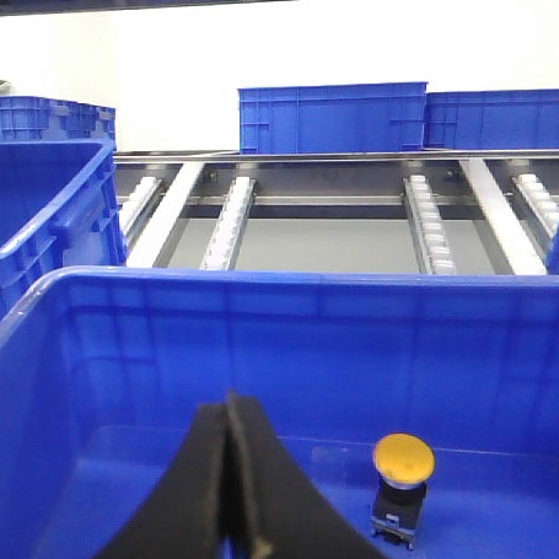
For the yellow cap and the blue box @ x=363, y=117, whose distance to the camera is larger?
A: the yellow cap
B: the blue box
B
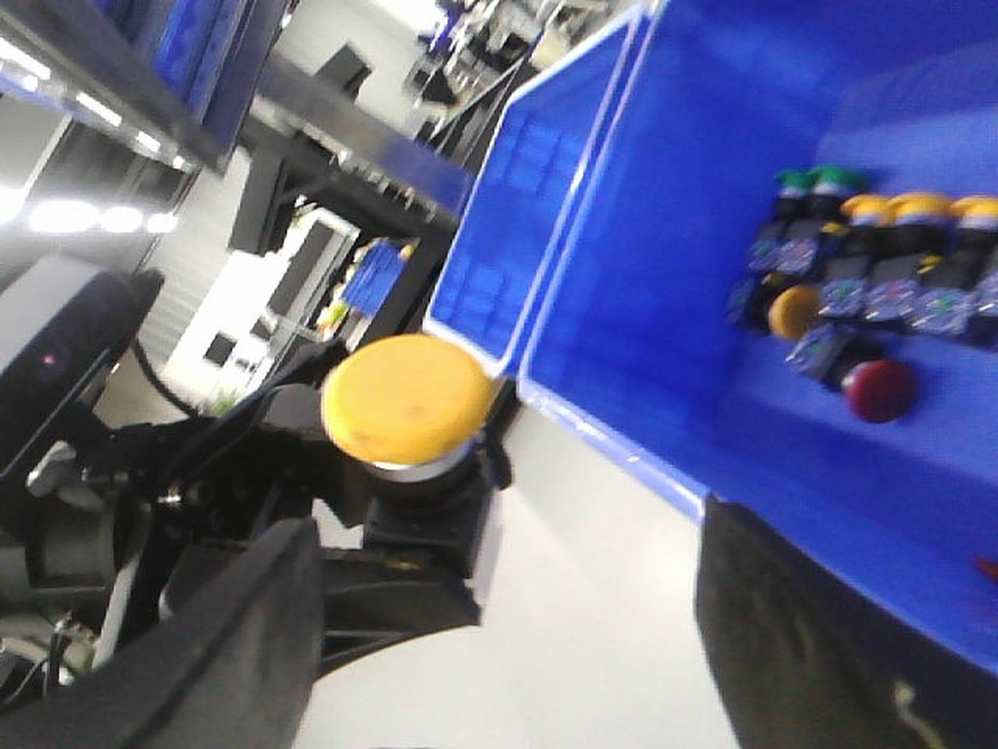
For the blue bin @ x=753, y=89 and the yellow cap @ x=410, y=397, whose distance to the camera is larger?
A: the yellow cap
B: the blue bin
B
